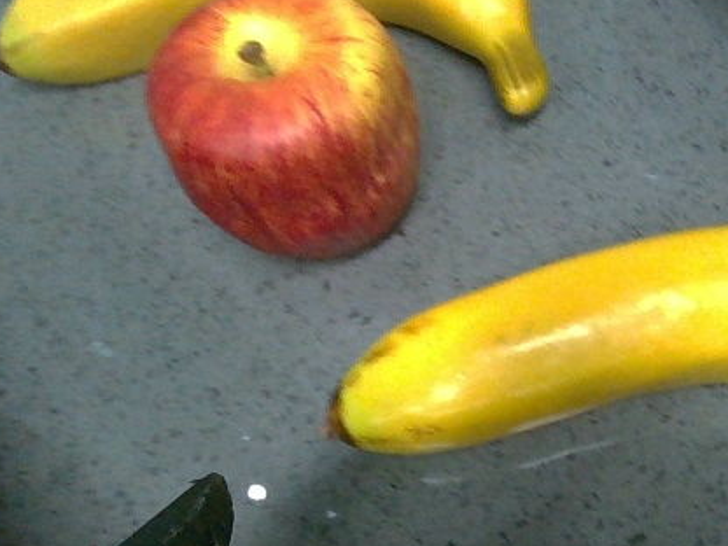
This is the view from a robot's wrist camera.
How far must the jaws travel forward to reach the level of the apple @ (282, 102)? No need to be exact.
~9 cm

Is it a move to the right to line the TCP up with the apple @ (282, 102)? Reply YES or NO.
NO

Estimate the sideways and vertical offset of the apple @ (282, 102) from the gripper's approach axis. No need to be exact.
left 5 cm, up 4 cm

